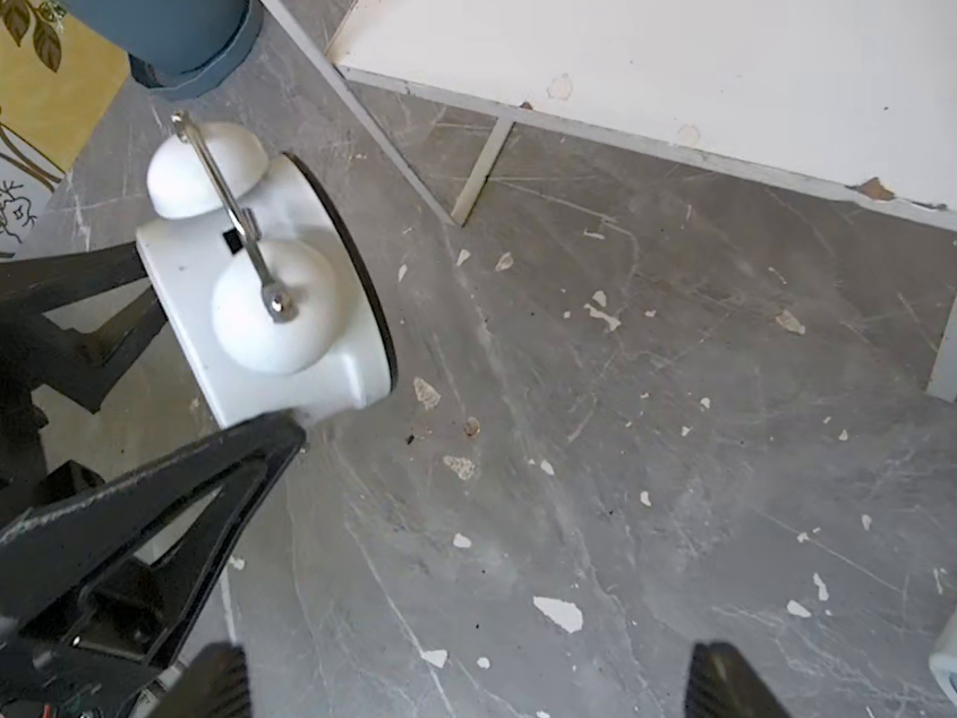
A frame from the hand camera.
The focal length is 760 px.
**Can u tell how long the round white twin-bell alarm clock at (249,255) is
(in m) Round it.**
0.09m.

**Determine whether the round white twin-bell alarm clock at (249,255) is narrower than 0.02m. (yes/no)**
No.

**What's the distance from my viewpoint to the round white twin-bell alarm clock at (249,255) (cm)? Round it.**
20cm.

